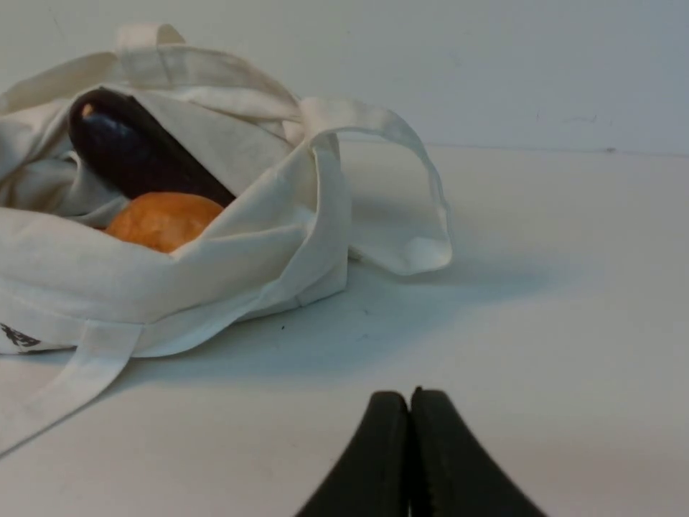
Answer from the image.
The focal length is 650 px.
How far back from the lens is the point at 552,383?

roughly 12.4 inches

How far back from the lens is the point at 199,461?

roughly 11.5 inches

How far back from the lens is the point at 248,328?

roughly 14.5 inches

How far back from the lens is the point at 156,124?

roughly 14.0 inches

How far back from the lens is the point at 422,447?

roughly 3.6 inches

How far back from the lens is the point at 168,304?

roughly 11.8 inches

